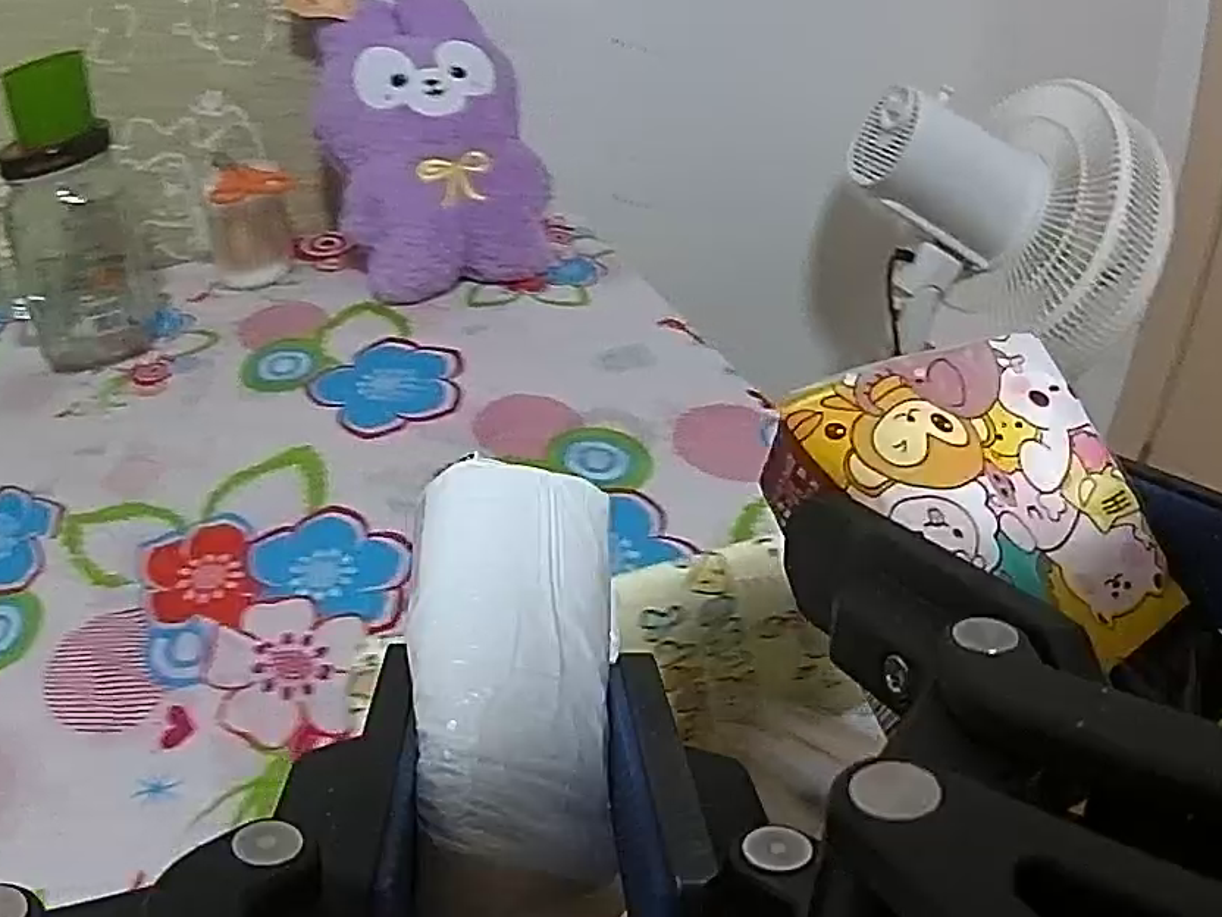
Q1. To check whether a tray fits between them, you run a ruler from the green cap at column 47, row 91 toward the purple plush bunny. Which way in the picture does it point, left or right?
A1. right

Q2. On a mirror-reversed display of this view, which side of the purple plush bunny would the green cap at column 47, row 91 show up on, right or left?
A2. right

